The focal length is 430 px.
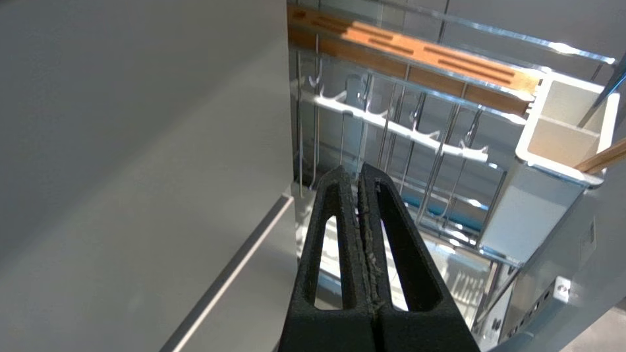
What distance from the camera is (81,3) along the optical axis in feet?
0.720

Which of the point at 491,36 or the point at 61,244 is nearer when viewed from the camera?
the point at 61,244

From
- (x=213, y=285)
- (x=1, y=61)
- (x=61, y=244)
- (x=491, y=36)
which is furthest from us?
(x=491, y=36)

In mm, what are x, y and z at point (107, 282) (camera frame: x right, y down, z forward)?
(-153, 79, 314)

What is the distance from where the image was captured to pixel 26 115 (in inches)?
8.42

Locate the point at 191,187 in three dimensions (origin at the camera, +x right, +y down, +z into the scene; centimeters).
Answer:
(-10.5, 1.0, 36.8)

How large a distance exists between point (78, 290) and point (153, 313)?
0.348 ft

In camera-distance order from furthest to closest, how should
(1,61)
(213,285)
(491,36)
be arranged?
(491,36) > (213,285) > (1,61)

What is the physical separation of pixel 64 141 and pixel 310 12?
0.440 m

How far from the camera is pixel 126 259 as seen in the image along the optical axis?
323mm

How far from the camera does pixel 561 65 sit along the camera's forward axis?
2.159 ft

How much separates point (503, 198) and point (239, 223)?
0.288 metres

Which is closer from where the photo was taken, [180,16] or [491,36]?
[180,16]

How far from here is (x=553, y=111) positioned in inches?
19.85

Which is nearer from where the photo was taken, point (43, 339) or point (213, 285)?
point (43, 339)

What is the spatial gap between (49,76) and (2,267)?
0.356 ft

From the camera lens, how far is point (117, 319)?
340 millimetres

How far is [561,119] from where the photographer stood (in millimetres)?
506

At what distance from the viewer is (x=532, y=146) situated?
1.465 ft

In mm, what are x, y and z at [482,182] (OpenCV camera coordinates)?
(345, 14, 877)

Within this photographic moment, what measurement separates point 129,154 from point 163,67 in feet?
0.204

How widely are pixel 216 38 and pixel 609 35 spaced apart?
56.2cm

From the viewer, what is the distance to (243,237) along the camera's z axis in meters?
0.494
